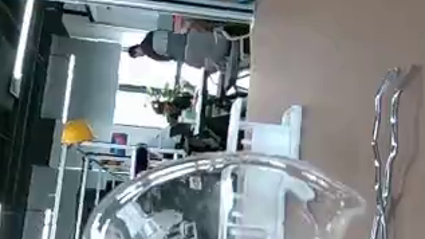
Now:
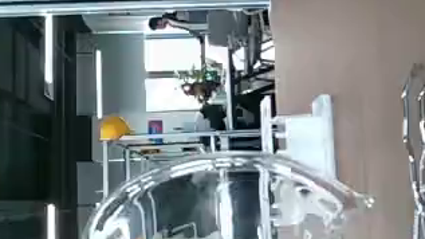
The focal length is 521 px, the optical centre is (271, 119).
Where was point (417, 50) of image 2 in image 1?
[395, 56]
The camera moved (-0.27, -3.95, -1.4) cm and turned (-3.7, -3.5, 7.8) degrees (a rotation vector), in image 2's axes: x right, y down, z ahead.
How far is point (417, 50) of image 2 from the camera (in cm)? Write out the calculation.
Match in image 1: (395, 56)
Lens distortion: small
Corrected for the turn = (395, 56) rotated by (3.7, 3.5, -7.8) degrees = (418, 1)
Parallax in y = 1 - 50 = -49 px
Pixels from centre = 1 - 119 = -118 px
Depth = (focal length * move down - pixels from centre * move ahead) / parallax = (521 * (-3.95) - (-118) * (-1.4)) / (-49) = (-2057.95 - 165.2) / (-49) = -2223.15 / (-49) = 45.4 cm
